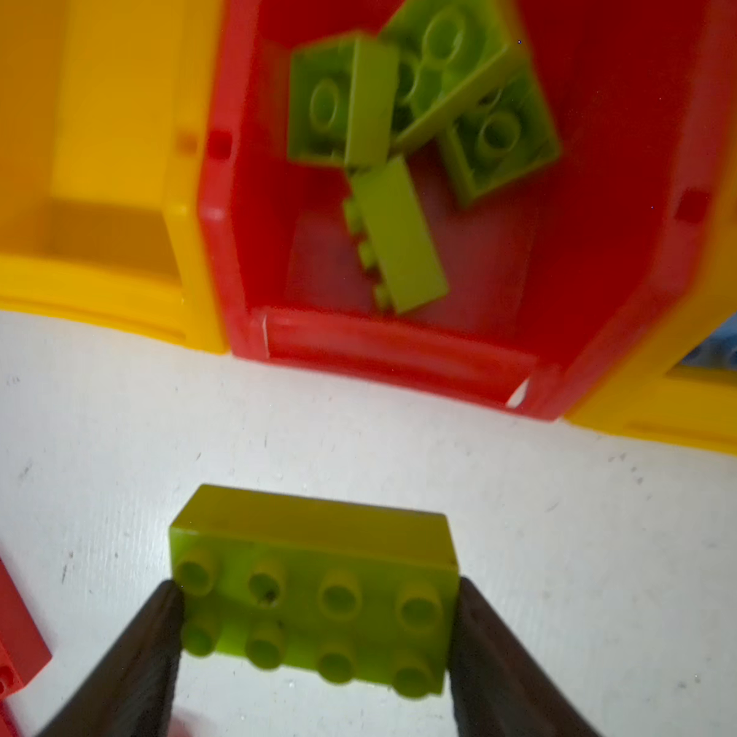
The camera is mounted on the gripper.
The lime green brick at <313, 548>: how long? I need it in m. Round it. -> about 0.05 meters
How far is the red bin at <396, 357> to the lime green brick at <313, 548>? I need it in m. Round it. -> about 0.08 meters
